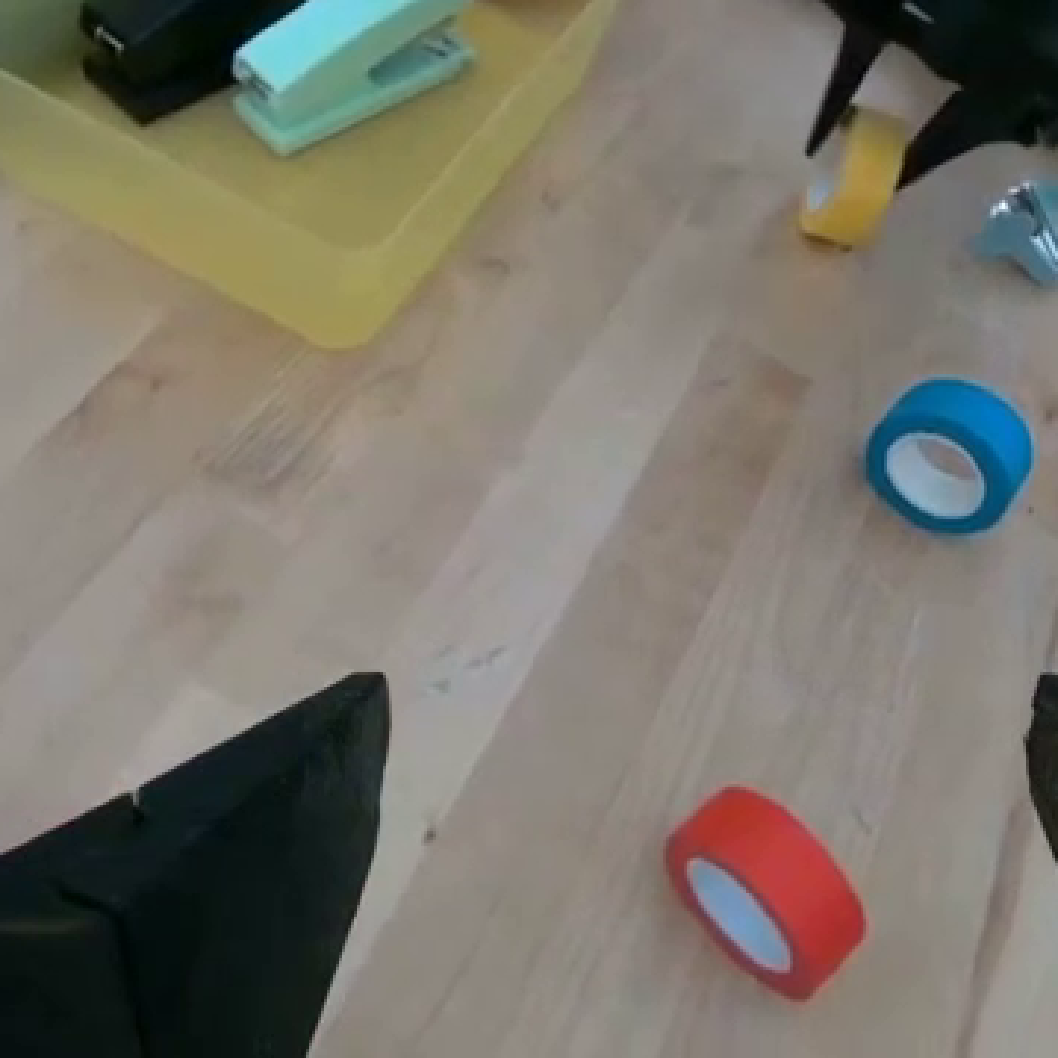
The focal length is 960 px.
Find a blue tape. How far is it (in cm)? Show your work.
Pixel: (953, 411)
Edge pixels: (888, 410), (1013, 500)
Span in the image = sqrt((1013 - 888)^2 + (500 - 410)^2) = 154 px
Real span: about 6.0 cm
Distance = focal length * real span / span in the image = 960 * 6.0 / 154 = 37.4 cm
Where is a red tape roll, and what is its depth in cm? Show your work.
Pixel: (758, 879)
Edge pixels: (691, 817), (839, 965)
Span in the image = sqrt((839 - 691)^2 + (965 - 817)^2) = 209 px
Real span: about 5.8 cm
Distance = focal length * real span / span in the image = 960 * 5.8 / 209 = 26.6 cm
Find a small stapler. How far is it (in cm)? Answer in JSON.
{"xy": [352, 54], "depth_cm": 40.5}
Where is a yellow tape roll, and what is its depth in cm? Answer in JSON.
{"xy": [850, 193], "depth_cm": 44.9}
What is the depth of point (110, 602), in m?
0.310
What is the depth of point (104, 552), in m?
0.317
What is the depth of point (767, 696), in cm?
35.8
